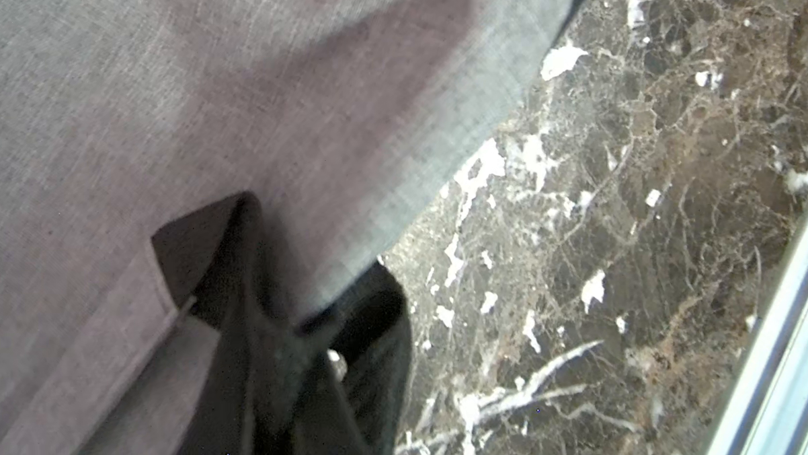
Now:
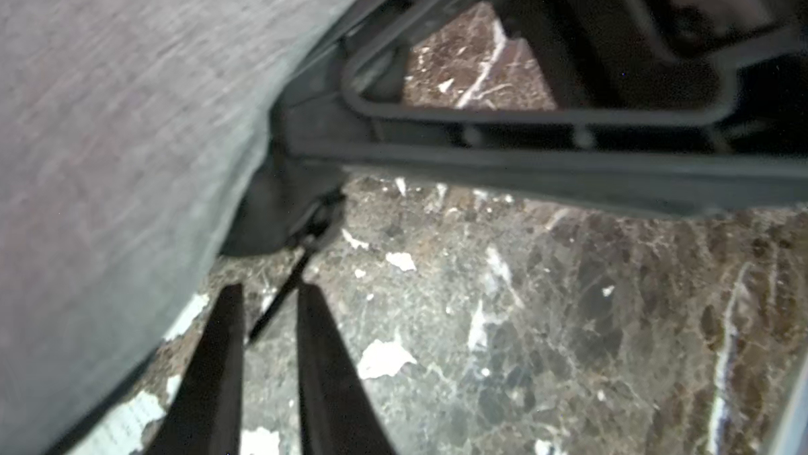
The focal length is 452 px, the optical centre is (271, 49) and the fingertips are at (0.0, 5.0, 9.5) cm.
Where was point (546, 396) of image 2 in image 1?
[699, 39]
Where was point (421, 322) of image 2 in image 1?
[585, 22]
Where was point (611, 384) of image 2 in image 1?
[755, 10]
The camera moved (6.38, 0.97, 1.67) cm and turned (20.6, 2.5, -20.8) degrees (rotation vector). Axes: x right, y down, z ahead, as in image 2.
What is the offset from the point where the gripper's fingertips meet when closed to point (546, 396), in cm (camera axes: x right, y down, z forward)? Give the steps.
Match in image 1: (699, 39)
Lens distortion: small
With the camera's turn undone = (699, 39) rotated by (-20.6, -2.5, 20.8) degrees = (656, 369)
Disparity in x = 656 − 546 = 110 px
Pixels from centre = 656 − 271 = 385 px
Depth = (focal length × move right − pixels from centre × move ahead) ÷ disparity = (452 × 6.38 − 385 × 1.67) ÷ 110 = (2883.76 − 642.95) ÷ 110 = 2240.81 ÷ 110 = 20.4 cm
Right of the camera ≈ 12.5 cm
Down from the camera ≈ 14.7 cm
Offset = (right, down, depth) − fingertips = (12.5, 14.7, 20.4) − (0.0, 5.0, 9.5) = (12.5, 9.7, 10.9) cm
Would closing now pinch that exact spot? no
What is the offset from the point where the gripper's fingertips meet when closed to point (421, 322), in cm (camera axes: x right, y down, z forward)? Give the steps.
Match in image 1: (585, 22)
Lens distortion: small
With the camera's turn undone = (585, 22) rotated by (-20.6, -2.5, 20.8) degrees = (542, 304)
Disparity in x = 542 − 421 = 121 px
Pixels from centre = 542 − 271 = 271 px
Depth = (focal length × move right − pixels from centre × move ahead) ÷ disparity = (452 × 6.38 − 271 × 1.67) ÷ 121 = (2883.76 − 452.57) ÷ 121 = 2431.19 ÷ 121 = 20.1 cm
Right of the camera ≈ 6.7 cm
Down from the camera ≈ 11.4 cm
Offset = (right, down, depth) − fingertips = (6.7, 11.4, 20.1) − (0.0, 5.0, 9.5) = (6.7, 6.4, 10.6) cm
Would closing now pinch that exact spot? no
